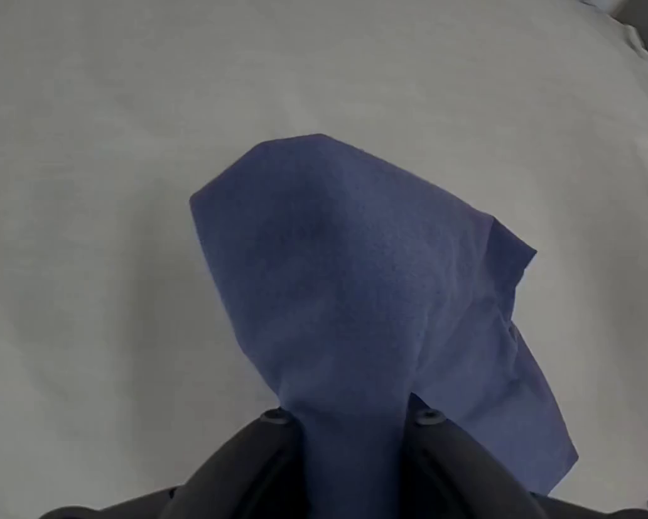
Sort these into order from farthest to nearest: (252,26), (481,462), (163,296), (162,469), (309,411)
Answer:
(252,26)
(163,296)
(162,469)
(309,411)
(481,462)

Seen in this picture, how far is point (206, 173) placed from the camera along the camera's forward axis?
0.777ft

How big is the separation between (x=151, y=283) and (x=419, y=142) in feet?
0.77

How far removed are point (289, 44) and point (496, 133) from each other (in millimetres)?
226

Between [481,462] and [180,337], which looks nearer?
[481,462]

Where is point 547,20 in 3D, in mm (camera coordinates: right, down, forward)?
(435, -473, 501)

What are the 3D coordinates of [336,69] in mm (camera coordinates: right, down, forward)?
(9, -178, 302)

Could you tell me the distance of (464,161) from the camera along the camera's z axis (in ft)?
0.94

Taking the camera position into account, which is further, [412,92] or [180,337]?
[412,92]

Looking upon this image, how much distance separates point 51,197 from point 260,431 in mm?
232

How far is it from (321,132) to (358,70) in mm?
96

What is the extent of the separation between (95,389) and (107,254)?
3.29 inches

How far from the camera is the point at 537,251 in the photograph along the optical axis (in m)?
0.27

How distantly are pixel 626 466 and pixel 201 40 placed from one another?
0.56 m

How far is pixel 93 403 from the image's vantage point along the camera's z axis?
0.17m

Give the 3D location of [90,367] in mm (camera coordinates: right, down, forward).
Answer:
(-138, 64, 176)

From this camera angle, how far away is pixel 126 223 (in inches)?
8.38

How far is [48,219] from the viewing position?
20.2 cm

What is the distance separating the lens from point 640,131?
1.327ft

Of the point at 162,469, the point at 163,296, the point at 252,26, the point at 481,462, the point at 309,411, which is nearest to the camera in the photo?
the point at 481,462

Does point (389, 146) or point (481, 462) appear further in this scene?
point (389, 146)

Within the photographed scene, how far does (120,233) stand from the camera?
210 mm

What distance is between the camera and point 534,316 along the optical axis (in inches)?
9.57
